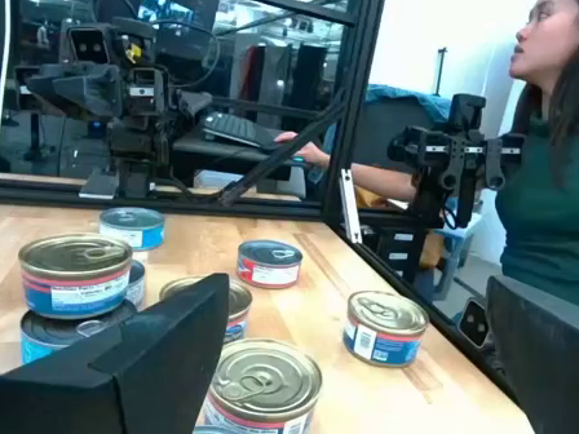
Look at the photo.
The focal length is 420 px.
[request] So how far away from us is pixel x=158, y=261 in this picture?
[reply] 560 mm.
[request] Checking: how far is pixel x=478, y=341 from my camera right now?
[reply] 454 mm.
[request] What's the length of the vector from pixel x=158, y=261 to pixel x=478, y=341?
[reply] 406 mm.
[request] What's the length of the vector from pixel x=189, y=165 to pixel x=425, y=57?
[reply] 2496 mm.
[request] What distance separates pixel x=116, y=72 from pixel x=553, y=66?
[reply] 670 mm.
[request] depth from camera for pixel x=553, y=66
[reply] 664 mm.
